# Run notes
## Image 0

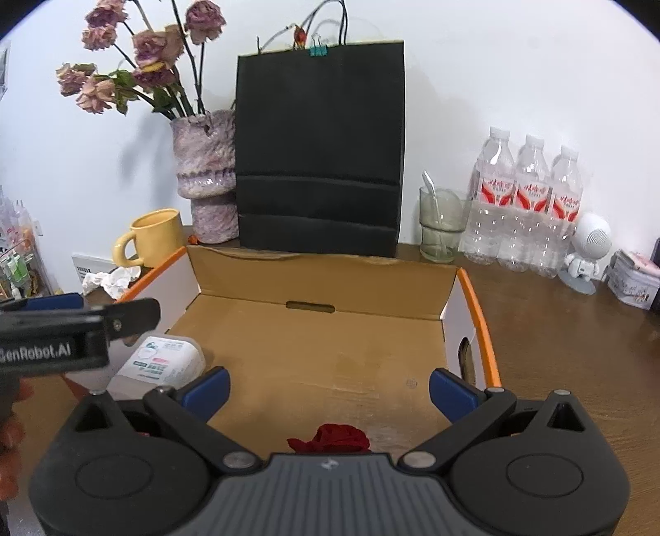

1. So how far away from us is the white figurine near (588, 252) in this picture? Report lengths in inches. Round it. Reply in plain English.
Depth: 15 in.
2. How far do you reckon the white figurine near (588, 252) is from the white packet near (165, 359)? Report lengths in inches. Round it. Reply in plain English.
Close to 24 in.
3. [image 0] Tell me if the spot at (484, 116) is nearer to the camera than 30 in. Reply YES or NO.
YES
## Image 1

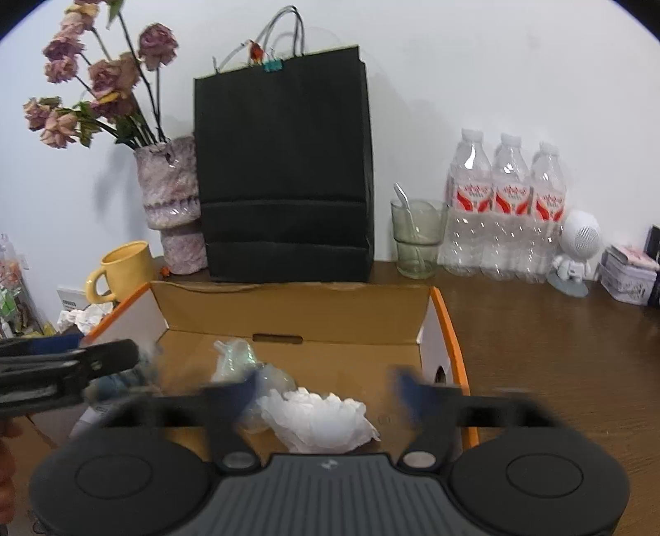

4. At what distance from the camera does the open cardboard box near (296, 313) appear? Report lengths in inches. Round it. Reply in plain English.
I'd say 13 in.
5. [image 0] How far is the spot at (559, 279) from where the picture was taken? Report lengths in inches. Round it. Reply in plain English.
Its depth is about 17 in.
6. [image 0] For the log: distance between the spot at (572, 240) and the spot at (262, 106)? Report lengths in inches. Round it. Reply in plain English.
Close to 21 in.
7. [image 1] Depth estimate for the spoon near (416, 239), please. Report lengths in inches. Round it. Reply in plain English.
Roughly 17 in.
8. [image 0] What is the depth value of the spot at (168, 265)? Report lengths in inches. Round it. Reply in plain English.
13 in or so.
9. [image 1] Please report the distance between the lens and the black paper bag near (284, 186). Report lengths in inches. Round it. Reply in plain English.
Its depth is about 15 in.
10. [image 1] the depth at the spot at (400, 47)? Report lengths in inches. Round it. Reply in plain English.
Somewhere near 13 in.
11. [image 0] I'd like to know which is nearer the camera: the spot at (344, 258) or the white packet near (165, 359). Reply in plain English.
The white packet near (165, 359) is nearer.
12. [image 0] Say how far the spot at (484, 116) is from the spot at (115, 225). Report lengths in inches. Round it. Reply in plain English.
The distance is about 39 in.
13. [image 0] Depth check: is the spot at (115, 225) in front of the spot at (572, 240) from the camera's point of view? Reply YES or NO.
NO
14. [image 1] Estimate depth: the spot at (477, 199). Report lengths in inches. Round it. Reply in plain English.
About 15 in from the camera.
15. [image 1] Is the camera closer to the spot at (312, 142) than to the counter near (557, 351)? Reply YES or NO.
NO
